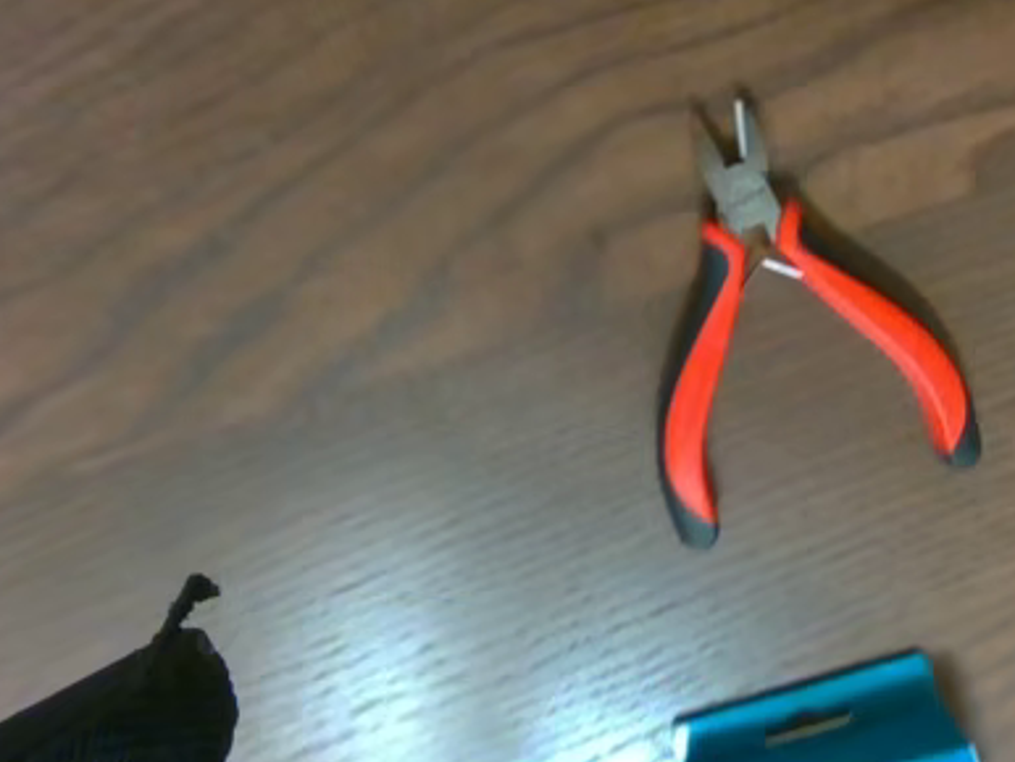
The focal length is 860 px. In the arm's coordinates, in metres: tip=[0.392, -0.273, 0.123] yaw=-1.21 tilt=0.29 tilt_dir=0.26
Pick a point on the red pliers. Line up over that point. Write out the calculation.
Red pliers: pixel (753, 216)
Spot straight below the gripper: (619, 450)
Gap right in the picture ≈ 0.031 m
Gap up in the picture ≈ 0.061 m
Picture right, in the arm's axes = (cos(yaw), sin(yaw)) = (cos(-1.21), sin(-1.21)) = (0.353, -0.936)
Picture up, in the arm's axes = (-sin(yaw), cos(yaw)) = (0.936, 0.353)
Move = gap right × picture right + gap up × picture up = 0.031 × (0.353, -0.936) + 0.061 × (0.936, 0.353) = (0.068, -0.007) m
Goal = tip + move = (0.392, -0.273) + (0.068, -0.007) = (0.460, -0.280) m
Distance to move = √(0.068² + (-0.007)²) = 0.068 m
Already lined up (within 0.02 m)? 0.068 ≥ 0.02, so no
